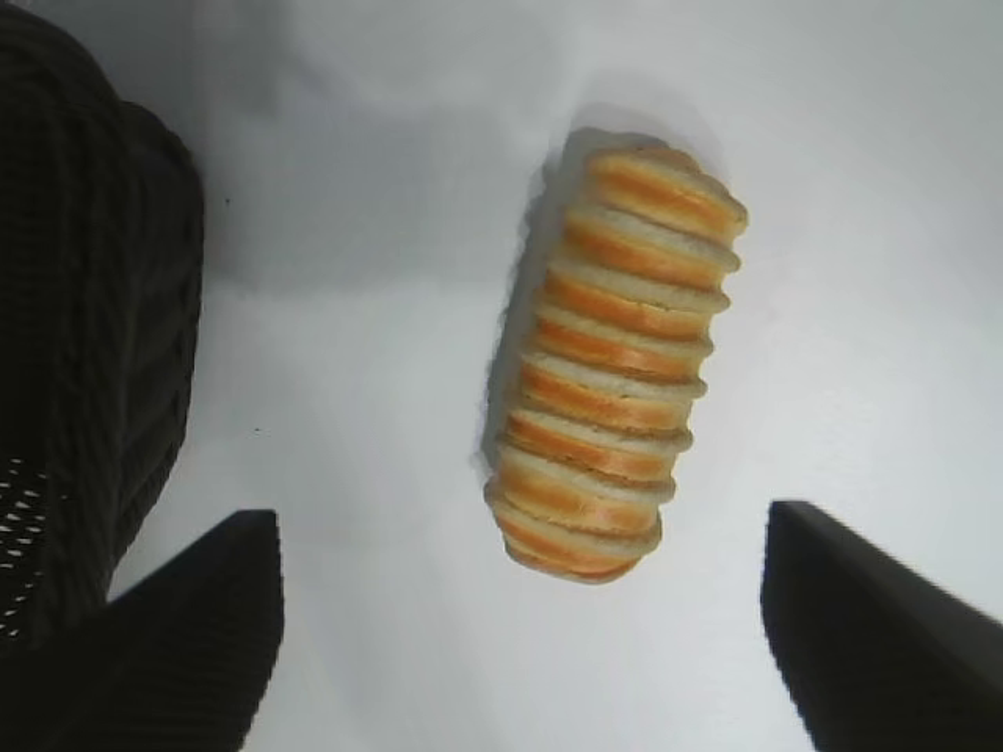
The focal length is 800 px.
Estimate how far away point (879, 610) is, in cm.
8.8
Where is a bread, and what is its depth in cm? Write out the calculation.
Location: (593, 437)
Endpoints: (556, 576), (673, 151)
Apparent size = √((673 - 556)² + (576 - 151)²) = 441 px
True size ≈ 15.1 cm
Depth = focal length · true size / apparent size = 800 · 15.1 / 441 = 27.4 cm
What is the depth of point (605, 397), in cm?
26.3
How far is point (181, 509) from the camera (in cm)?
32.4
